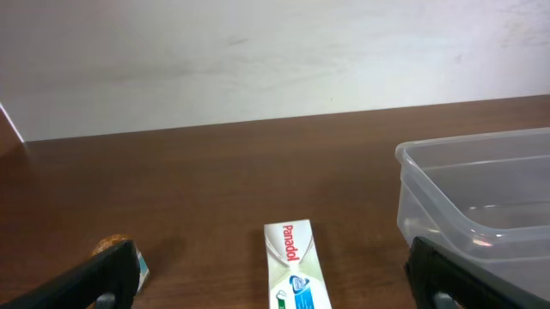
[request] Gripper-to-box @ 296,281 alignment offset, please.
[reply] right: 1.9 centimetres and down: 13.1 centimetres
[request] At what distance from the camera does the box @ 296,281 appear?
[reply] around 23.9 centimetres
